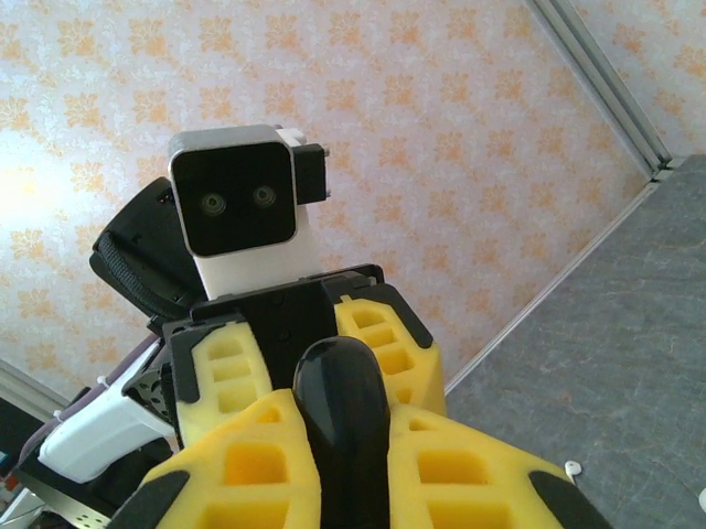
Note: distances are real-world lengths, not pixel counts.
How far is it from the spot at pixel (2, 373) over to the spot at pixel (114, 252)?
=> 0.633 m.
Please give distance of the spot at pixel (504, 181) from the spot at pixel (217, 103).
=> 0.489 m.
i need the depth for the spot at pixel (531, 246)
=> 0.792 m.
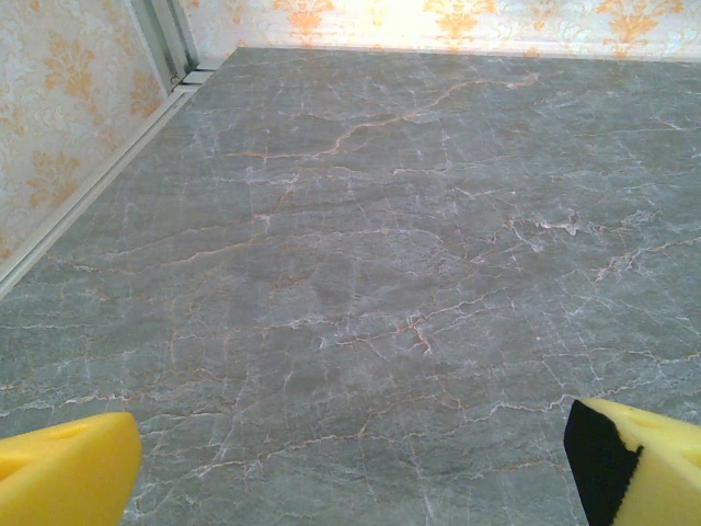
How far is it from the spot at pixel (228, 424) over to the spot at pixel (380, 249)?
=> 0.117 m.
Please give distance of the spot at pixel (330, 356) from the spot at pixel (601, 100).
=> 0.289 m.
i need the depth for the spot at pixel (330, 356)
=> 0.196 m.
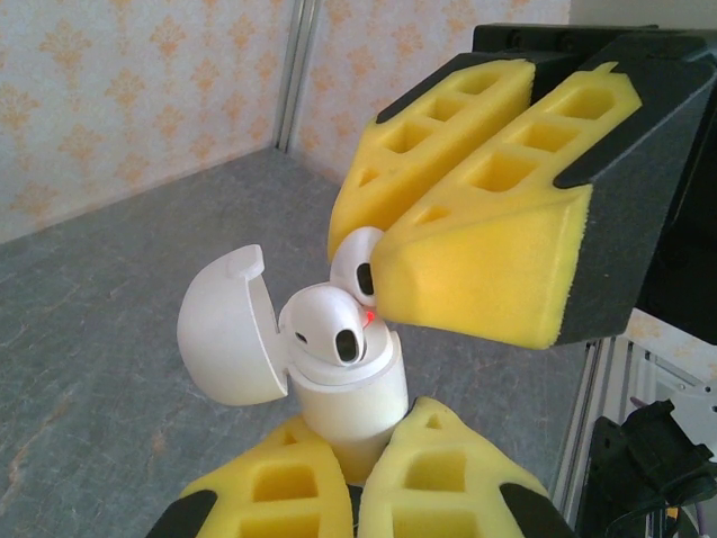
How far is it from the spot at pixel (284, 263) over to the spot at pixel (333, 84)?
=> 0.395 m.
Please give distance of the spot at pixel (394, 333) from the spot at pixel (536, 223).
=> 0.031 m.
i need the depth for the spot at pixel (346, 308)
=> 0.074 m.
